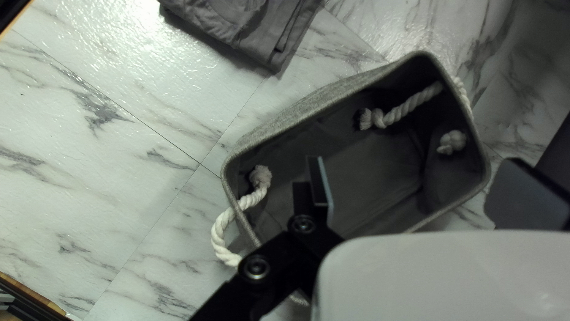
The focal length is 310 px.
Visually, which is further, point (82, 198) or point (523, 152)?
point (523, 152)

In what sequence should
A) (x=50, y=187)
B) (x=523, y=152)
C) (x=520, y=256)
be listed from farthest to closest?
1. (x=523, y=152)
2. (x=50, y=187)
3. (x=520, y=256)

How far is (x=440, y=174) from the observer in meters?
0.47

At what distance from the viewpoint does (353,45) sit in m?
0.49

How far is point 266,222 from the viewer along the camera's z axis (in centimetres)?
46.3

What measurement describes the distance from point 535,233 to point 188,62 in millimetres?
445

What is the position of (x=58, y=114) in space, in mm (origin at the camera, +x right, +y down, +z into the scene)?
(-295, -61, 419)

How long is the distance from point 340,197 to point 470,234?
401 millimetres

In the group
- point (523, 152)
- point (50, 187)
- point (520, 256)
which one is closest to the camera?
point (520, 256)

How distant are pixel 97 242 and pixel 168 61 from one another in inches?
10.59

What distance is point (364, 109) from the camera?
47.6 centimetres

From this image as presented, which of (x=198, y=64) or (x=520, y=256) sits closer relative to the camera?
(x=520, y=256)

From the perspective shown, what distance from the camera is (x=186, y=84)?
448 mm

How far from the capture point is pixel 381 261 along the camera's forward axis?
2.79 inches

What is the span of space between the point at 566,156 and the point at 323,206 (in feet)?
2.07

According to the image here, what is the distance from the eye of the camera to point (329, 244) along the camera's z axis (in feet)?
0.31

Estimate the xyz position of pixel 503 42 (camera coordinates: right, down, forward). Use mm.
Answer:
(384, -202, 537)

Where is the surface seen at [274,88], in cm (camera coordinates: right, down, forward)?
(-0.8, -10.9, 47.1)

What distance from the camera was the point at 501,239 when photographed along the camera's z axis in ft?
0.25

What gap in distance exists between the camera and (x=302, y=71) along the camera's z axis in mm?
479

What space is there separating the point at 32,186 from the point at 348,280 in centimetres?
48.8

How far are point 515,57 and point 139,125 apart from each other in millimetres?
625

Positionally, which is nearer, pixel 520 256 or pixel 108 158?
pixel 520 256
